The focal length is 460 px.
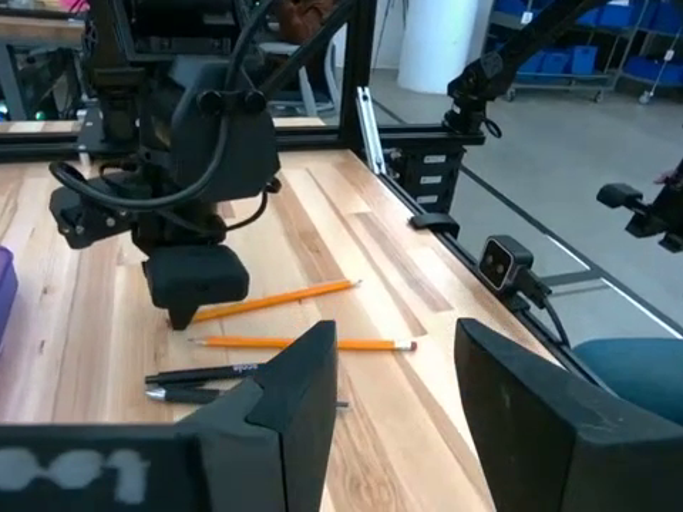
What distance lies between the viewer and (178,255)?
1.080ft

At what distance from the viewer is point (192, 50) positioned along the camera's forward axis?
0.972ft

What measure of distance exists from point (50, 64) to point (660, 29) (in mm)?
5186

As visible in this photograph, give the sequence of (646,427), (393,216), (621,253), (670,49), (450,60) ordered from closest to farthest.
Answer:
(646,427) → (393,216) → (621,253) → (450,60) → (670,49)

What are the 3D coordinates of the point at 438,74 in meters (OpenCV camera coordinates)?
(0.844, -1.568, 3.963)

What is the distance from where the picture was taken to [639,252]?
89.27 inches

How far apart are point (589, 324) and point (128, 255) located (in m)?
1.769

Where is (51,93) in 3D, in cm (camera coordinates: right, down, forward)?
(-143.2, -80.6, 232.5)

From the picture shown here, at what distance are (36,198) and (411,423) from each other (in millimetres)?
525

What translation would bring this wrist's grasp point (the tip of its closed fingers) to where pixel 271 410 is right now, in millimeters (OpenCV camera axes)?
(-24, 1, -45)

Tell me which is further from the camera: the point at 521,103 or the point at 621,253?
the point at 521,103

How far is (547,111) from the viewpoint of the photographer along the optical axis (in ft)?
14.544

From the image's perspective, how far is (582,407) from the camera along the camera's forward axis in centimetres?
6.4

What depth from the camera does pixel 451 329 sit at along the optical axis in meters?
0.432

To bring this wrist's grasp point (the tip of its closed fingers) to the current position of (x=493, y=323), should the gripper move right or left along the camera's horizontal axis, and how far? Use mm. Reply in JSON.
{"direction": "right", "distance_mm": 134}

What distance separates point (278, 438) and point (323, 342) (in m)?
0.036

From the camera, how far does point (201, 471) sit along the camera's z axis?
0.118 ft

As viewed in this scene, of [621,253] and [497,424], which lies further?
[621,253]

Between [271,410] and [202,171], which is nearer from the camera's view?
[271,410]

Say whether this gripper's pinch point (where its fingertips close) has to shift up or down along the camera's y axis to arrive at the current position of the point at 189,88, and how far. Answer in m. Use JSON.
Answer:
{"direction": "up", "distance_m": 0.112}

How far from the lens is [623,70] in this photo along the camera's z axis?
461.6cm

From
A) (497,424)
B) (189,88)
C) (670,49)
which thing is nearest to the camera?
(497,424)

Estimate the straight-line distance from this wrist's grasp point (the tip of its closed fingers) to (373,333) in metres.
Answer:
0.314

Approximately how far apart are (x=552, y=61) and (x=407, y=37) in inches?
61.00

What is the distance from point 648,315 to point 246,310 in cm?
193.4

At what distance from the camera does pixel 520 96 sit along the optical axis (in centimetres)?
490.2

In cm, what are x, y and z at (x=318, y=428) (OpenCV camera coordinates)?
(-0.4, 2.9, 7.8)
